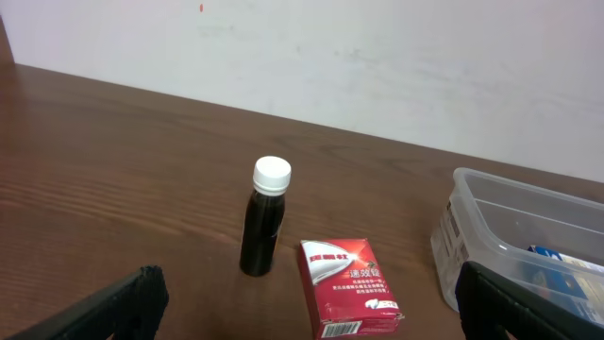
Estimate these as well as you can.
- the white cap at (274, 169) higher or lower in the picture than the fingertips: Higher
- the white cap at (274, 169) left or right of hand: Left
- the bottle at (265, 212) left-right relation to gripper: Left
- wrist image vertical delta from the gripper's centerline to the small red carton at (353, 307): Down: 13.3 cm
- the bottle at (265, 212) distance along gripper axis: 13.9 cm
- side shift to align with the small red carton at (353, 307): Right: 4.0 cm
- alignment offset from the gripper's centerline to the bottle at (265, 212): Left: 3.1 cm, then down: 6.8 cm
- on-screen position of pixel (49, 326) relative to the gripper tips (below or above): Below
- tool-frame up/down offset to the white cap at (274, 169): Down: 3.2 cm
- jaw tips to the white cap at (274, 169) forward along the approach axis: 14.4 cm
